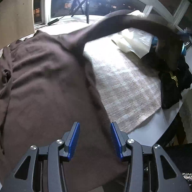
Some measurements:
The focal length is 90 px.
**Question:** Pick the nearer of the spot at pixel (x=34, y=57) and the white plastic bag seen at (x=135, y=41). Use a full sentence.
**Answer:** Looking at the spot at pixel (x=34, y=57) and the white plastic bag seen at (x=135, y=41), the camera sits closer to the spot at pixel (x=34, y=57).

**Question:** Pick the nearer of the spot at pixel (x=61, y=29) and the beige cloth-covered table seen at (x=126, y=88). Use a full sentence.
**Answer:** Looking at the spot at pixel (x=61, y=29) and the beige cloth-covered table seen at (x=126, y=88), the camera sits closer to the beige cloth-covered table seen at (x=126, y=88).

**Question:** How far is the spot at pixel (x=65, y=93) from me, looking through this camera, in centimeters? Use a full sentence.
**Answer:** Looking through the camera, the spot at pixel (x=65, y=93) is about 18.6 centimeters away.

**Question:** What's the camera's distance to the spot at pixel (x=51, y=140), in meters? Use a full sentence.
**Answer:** From the lens, the spot at pixel (x=51, y=140) is about 0.139 meters away.

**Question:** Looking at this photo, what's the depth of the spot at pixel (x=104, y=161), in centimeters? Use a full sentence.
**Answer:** The range from the camera to the spot at pixel (x=104, y=161) is 13.9 centimeters.

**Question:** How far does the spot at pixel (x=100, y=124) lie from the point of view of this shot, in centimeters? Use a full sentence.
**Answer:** The spot at pixel (x=100, y=124) sits 17.1 centimeters from the camera.

